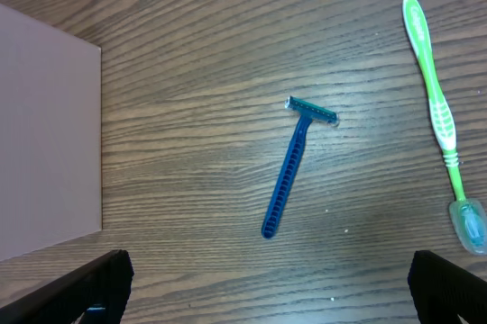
Prompt: Which way in the image, up or down, should the robot move the blue razor at column 311, row 112 to put it at the green toothbrush at column 470, row 220?
Response: down

Prompt: Determine if the blue razor at column 311, row 112 sits right or left of the green toothbrush at column 470, row 220 in the picture.
Response: left

Prompt: With a forward move of 7 cm, do the fingertips end up short of where they'd be level with the blue razor at column 311, row 112? Answer yes or no.
Response: yes

